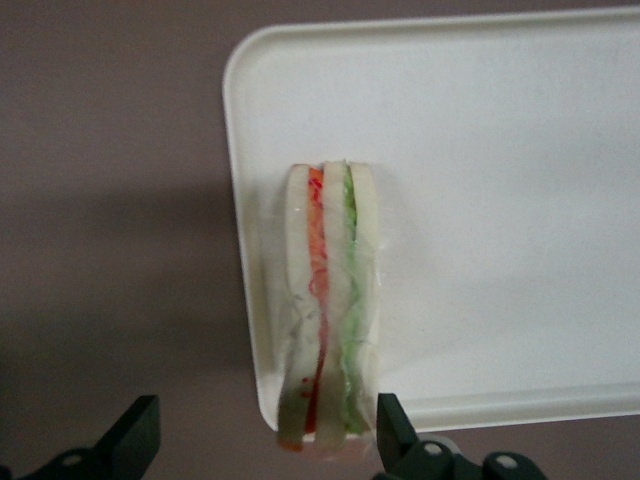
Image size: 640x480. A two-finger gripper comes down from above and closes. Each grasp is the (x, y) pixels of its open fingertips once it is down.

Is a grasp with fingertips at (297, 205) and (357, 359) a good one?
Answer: No

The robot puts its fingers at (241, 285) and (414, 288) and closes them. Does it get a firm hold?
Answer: Yes

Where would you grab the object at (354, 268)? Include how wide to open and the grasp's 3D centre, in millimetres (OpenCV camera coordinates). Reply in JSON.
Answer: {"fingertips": [[265, 297], [394, 297]], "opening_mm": 65, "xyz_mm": [4, 26, 196]}

